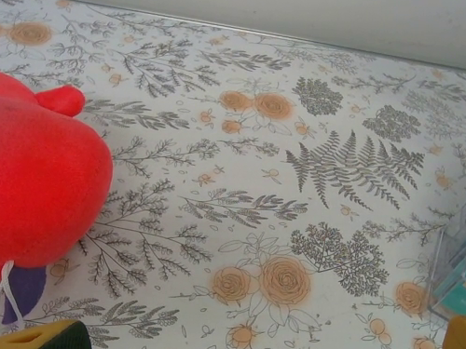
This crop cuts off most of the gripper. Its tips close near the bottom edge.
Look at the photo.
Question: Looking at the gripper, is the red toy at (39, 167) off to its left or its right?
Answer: Left, as far as I can tell.

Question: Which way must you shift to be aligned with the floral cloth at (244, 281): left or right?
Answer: I'd say left.

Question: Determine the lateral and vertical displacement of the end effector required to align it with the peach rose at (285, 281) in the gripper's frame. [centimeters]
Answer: Shift 1.8 centimetres right and 10.6 centimetres down.

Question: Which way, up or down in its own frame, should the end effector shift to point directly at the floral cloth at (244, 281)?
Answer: Shift down.

